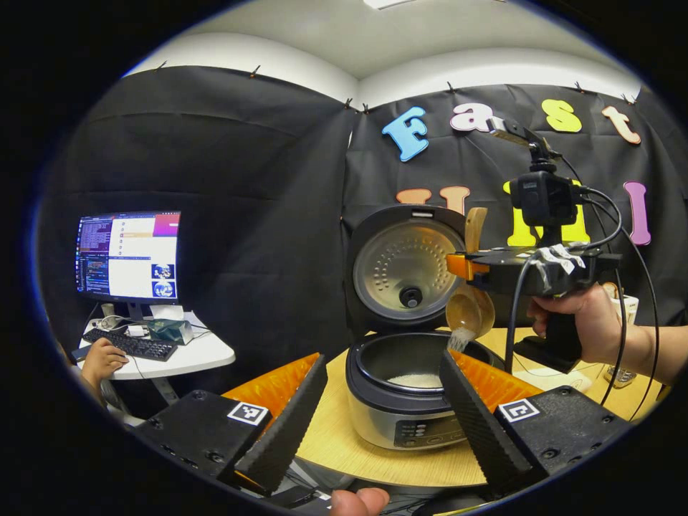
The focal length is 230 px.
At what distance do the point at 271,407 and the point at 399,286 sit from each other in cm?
31.2

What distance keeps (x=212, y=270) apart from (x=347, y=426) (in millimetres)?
758

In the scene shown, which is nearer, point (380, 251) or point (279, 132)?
point (380, 251)

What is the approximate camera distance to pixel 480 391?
76mm

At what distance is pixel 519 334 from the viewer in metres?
0.554

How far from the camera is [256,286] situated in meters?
0.866

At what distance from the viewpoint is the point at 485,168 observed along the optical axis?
0.689 meters

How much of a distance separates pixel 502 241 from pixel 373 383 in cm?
71.7

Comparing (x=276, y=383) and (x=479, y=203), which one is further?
(x=479, y=203)

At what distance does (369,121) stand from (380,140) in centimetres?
20.4

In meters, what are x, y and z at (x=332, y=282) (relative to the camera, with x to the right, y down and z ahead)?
(-0.052, 0.126, 1.024)

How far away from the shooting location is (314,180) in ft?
3.242

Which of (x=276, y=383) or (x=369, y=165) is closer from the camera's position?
(x=276, y=383)

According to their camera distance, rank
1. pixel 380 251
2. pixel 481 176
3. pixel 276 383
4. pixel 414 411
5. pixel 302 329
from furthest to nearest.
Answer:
pixel 302 329
pixel 481 176
pixel 380 251
pixel 414 411
pixel 276 383

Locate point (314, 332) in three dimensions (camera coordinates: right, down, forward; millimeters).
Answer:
(-143, 374, 969)

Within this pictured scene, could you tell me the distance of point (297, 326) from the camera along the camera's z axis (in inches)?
36.81

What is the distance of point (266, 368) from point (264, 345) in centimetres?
12.5

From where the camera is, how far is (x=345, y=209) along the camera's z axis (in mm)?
1040

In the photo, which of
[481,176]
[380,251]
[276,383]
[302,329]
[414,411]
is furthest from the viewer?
[302,329]

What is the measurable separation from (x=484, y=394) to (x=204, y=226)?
91.8cm

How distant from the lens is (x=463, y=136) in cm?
73.9

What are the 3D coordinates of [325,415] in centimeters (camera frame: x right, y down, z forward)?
(-4.9, 30.6, 30.6)

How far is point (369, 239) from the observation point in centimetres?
31.2
